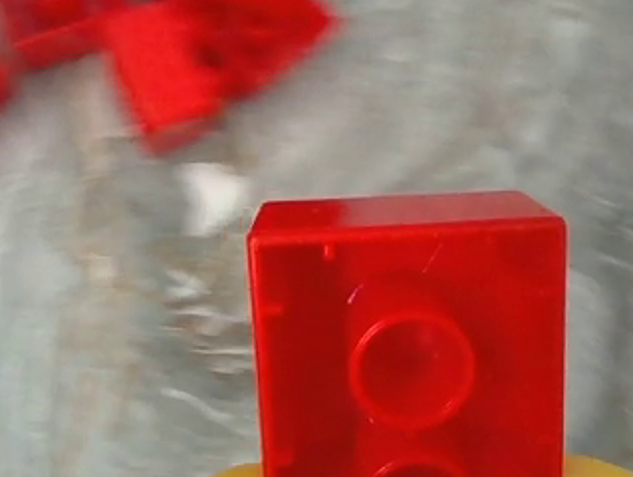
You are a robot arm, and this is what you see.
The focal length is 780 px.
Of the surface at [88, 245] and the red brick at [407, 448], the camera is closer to the red brick at [407, 448].
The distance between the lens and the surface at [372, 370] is 81 mm.
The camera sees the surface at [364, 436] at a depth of 83 mm.
